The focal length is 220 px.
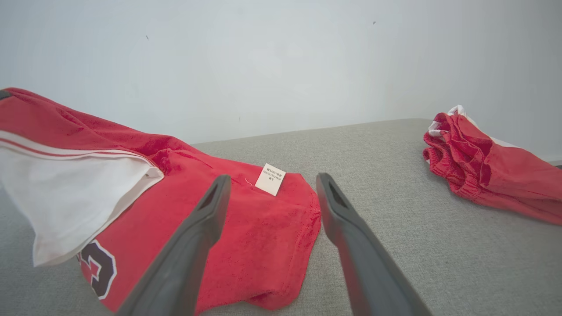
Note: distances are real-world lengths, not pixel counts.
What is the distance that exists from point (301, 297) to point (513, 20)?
2.644 feet

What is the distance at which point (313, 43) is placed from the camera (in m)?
0.531

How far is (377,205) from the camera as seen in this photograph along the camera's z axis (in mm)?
243

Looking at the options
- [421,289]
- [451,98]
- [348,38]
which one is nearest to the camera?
[421,289]

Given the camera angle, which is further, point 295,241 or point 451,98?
point 451,98

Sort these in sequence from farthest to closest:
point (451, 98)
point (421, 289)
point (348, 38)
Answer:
point (451, 98) → point (348, 38) → point (421, 289)

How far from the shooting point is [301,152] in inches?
14.43

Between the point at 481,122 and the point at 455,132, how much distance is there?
1.708 ft

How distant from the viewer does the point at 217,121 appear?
24.82 inches

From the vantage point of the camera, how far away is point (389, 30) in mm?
514

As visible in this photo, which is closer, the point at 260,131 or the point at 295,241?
the point at 295,241

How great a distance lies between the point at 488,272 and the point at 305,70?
1.767 ft

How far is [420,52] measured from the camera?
535mm

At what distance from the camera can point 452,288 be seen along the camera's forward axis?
168 mm

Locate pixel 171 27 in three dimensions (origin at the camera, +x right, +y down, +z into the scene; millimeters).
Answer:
(-270, -360, 517)

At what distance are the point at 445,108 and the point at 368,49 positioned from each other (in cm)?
28.9

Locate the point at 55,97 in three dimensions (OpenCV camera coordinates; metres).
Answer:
(-0.658, -0.223, 0.595)

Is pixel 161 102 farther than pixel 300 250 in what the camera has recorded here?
Yes

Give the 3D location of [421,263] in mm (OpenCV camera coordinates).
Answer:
(125, 80, 187)

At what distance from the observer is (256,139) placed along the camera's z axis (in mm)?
458

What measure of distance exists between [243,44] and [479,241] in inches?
23.13

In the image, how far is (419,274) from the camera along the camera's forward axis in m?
0.180

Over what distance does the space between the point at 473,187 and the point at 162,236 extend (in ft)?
1.035
